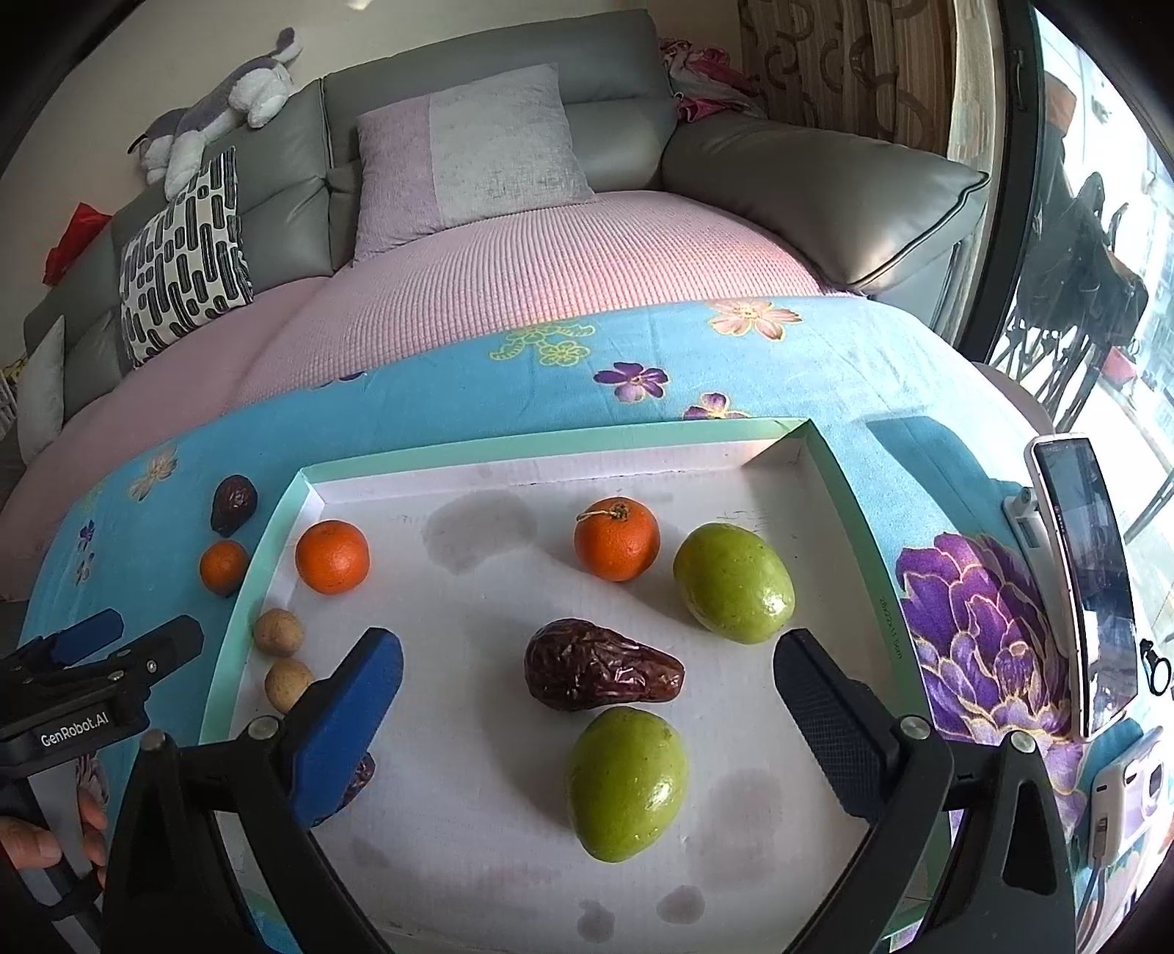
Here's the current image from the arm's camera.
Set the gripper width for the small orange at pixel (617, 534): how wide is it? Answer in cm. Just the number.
3.5
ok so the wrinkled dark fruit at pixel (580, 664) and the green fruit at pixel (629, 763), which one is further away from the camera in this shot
wrinkled dark fruit
